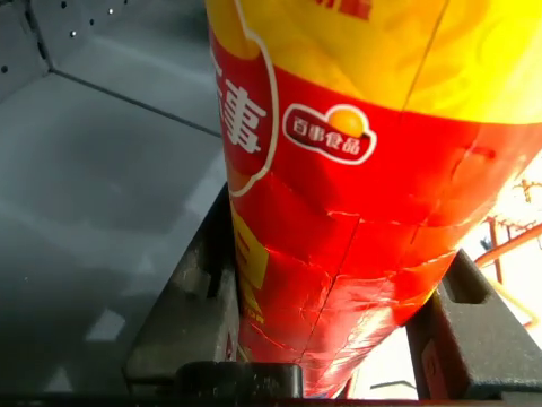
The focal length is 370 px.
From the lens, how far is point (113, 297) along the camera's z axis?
19.7cm

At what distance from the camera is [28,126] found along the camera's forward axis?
25.7 centimetres

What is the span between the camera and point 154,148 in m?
0.264

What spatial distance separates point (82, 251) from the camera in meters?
0.211

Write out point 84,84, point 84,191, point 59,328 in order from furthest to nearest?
point 84,84, point 84,191, point 59,328

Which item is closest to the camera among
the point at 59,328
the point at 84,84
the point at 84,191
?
the point at 59,328

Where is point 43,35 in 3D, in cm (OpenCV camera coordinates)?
(-16.6, -12.3, 28.0)

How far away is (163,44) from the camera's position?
13.41 inches

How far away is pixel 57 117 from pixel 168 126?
7.5 centimetres

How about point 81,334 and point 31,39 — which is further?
point 31,39

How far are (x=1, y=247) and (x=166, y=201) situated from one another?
89 mm

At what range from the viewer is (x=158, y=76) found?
31.3 cm

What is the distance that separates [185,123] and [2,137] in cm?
11.7

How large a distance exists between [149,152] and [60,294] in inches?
4.28

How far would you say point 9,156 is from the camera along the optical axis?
0.240 meters

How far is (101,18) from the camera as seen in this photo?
0.326m

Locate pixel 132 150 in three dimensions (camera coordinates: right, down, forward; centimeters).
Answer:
(-9.5, -3.6, 26.0)

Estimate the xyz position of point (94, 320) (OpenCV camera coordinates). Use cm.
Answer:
(-8.9, 5.9, 18.9)

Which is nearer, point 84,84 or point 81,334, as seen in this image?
point 81,334

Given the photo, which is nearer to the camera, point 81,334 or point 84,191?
point 81,334

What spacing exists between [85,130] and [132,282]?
12.3 centimetres

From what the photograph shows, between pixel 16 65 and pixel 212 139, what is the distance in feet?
0.478

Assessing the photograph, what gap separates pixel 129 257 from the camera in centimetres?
21.2
